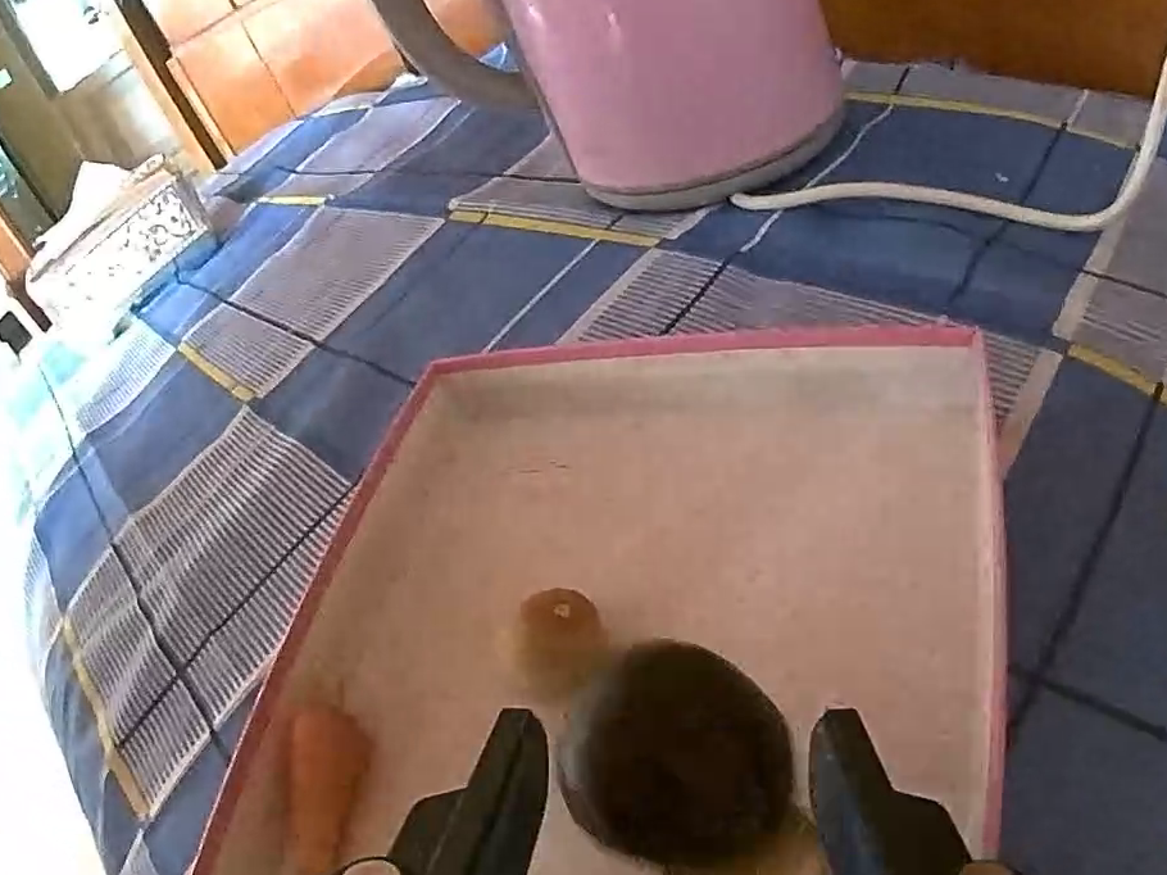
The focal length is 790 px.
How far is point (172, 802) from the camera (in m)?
0.23
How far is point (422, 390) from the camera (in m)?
0.27
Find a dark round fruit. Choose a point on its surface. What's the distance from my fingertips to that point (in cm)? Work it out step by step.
Where the fingertips would meet: at (681, 735), depth ≈ 12.9 cm
Dark round fruit: at (676, 755), depth ≈ 11.3 cm
Ahead = object depth - fingertip depth = 11.3 - 12.9 = -1.6 cm
Right of the fingertips ≈ -0.1 cm
Down from the fingertips ≈ -0.2 cm
Straight-line distance = √(ahead² + right² + down²) = √((-1.6)² + (-0.1)² + (-0.2)²) = 1.6 cm
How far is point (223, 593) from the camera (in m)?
0.28
